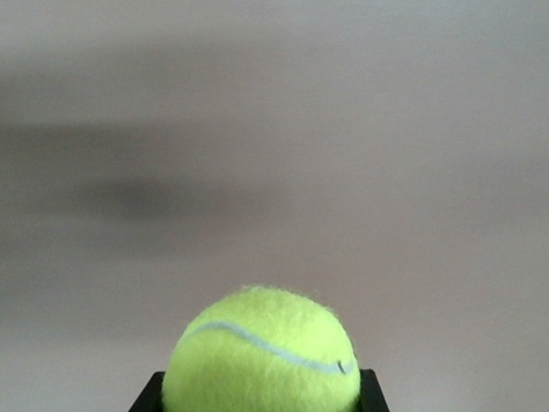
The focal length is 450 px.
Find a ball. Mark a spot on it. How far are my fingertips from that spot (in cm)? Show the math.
Where the fingertips would meet: pixel (263, 388), depth ≈ 16.4 cm
Ball: pixel (261, 385), depth ≈ 12.4 cm
Forward = object depth - fingertip depth = 12.4 - 16.4 = -4.0 cm
Right of the fingertips ≈ 0.2 cm
Down from the fingertips ≈ -1.5 cm
Straight-line distance = √(forward² + right² + down²) = √((-4.0)² + 0.2² + (-1.5)²) = 4.3 cm
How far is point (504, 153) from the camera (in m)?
0.358
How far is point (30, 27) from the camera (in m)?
0.305
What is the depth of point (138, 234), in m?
0.378
